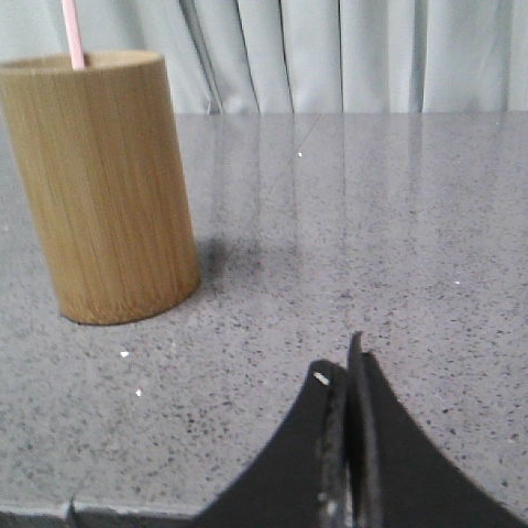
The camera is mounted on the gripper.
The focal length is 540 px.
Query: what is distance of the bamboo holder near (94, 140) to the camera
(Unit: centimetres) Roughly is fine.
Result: ~25 centimetres
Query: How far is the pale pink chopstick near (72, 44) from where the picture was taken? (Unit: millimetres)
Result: ~295 millimetres
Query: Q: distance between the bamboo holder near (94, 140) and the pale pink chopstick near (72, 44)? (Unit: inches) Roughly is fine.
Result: ~3 inches
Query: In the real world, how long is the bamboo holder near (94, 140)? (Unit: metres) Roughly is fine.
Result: ~0.13 metres
